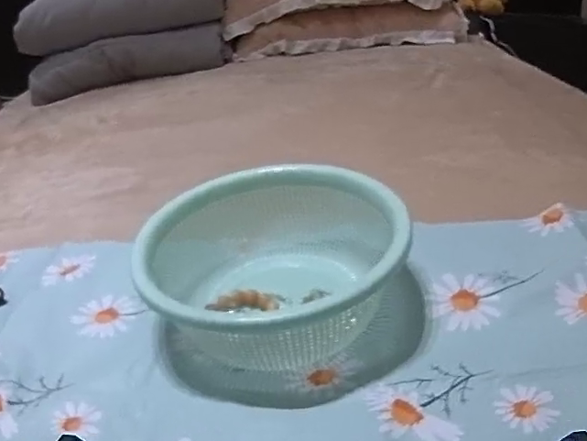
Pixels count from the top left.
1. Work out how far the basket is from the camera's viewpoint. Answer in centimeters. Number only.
52.1
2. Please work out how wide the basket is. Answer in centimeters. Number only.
19.0
